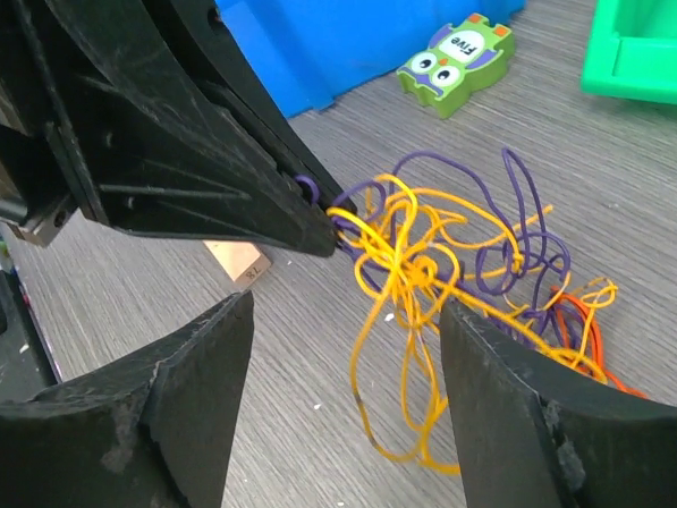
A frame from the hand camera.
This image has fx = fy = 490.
Query: how far away is the point at (x=581, y=40) from the camera in this shot
Use cm. Return JSON.
Result: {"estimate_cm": 30.8}
Query: Judging from the image, how far is the point at (x=504, y=350) from the point at (x=168, y=144)? Use cm. Return JSON.
Result: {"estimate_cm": 11.3}
Query: how far away is the point at (x=661, y=369) from the camera in this shot
Use cm. Return JSON.
Result: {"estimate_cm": 20.9}
Query: Would you say the point at (x=210, y=471) sits under 20cm away from the camera? Return JSON.
Result: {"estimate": true}
